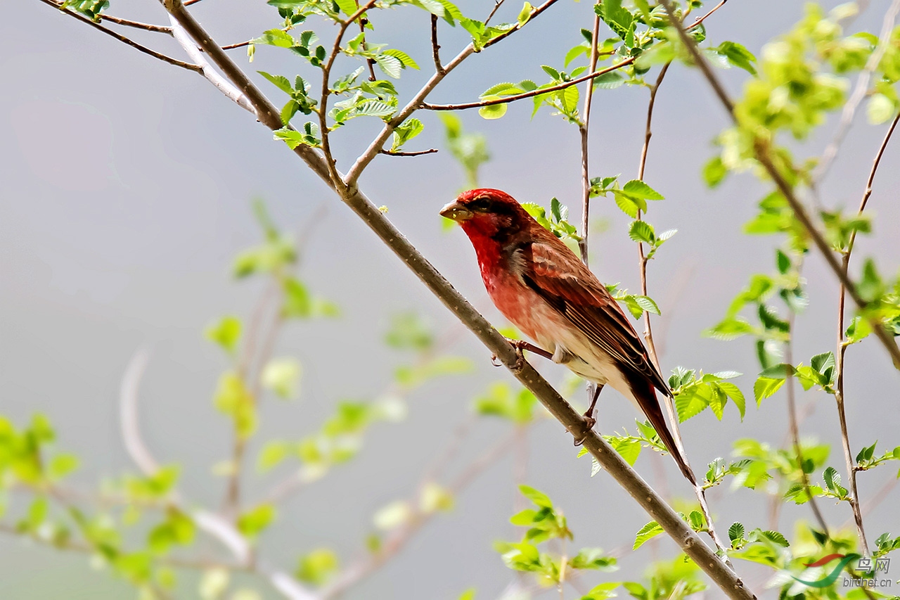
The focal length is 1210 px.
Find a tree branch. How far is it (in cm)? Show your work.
Location: (645, 317)
Endpoints: (664, 65), (726, 560)
Size in pixels = sqrt((726 - 664)^2 + (560 - 65)^2) = 499 px
True size: about 20.0 cm
Distance = focal length * true size / size in pixels = 1210 * 20.0 / 499 = 48.5 cm
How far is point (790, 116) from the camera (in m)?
0.316
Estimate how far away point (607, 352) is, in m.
0.545
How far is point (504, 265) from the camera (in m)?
0.567
